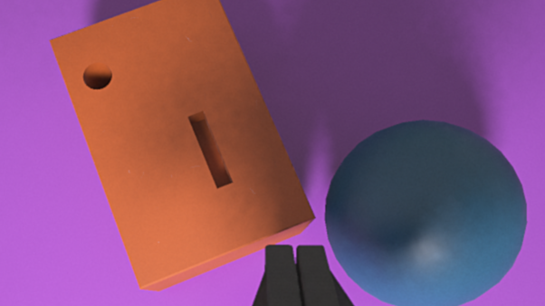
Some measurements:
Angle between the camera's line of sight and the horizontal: 73 deg
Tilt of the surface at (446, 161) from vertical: 67 deg
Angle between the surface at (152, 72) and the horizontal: 0 deg
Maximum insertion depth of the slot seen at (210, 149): 7 millimetres
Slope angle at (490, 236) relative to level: 24 deg
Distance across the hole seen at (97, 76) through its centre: 9 millimetres
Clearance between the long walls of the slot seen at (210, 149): 5 millimetres
